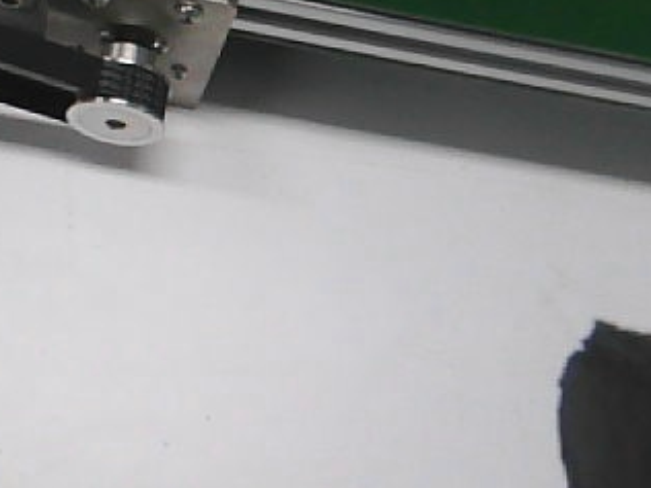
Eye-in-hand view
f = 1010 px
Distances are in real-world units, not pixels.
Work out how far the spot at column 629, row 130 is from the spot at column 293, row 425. Roughly 15.7 cm in a straight line.
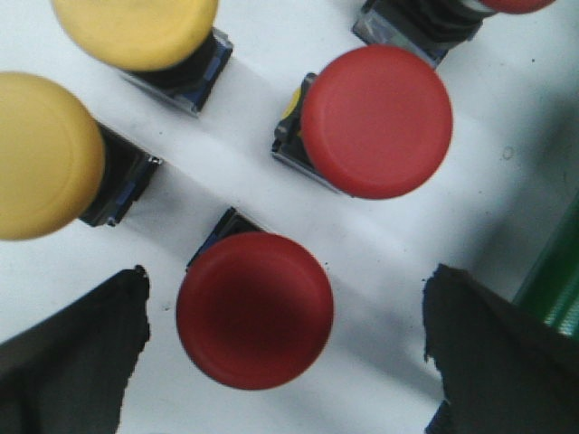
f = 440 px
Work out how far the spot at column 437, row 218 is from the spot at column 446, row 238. Roughly 1.0 cm in a straight line.
